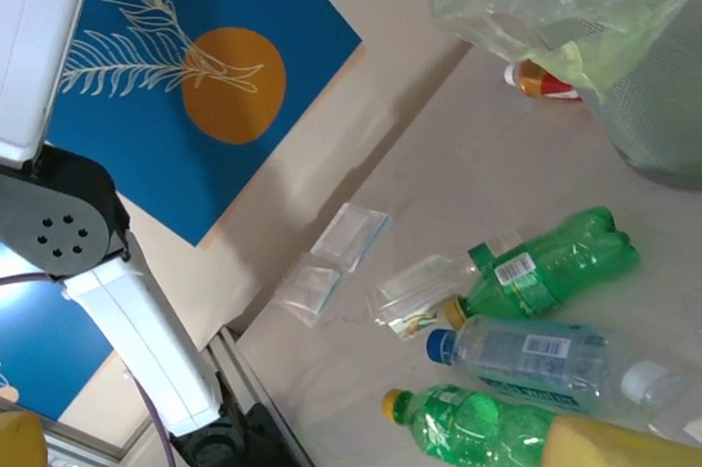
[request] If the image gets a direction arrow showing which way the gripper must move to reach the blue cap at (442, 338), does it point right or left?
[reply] right
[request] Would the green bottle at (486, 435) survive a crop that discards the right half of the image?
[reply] no
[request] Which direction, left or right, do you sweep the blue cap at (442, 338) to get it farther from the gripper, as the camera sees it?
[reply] right
